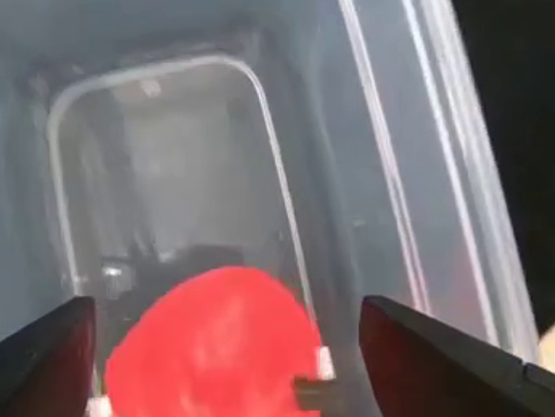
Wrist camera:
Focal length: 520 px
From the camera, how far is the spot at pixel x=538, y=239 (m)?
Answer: 0.179 m.
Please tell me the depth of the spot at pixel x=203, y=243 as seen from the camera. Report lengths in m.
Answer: 0.177 m.
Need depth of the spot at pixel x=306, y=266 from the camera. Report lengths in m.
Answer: 0.178 m.
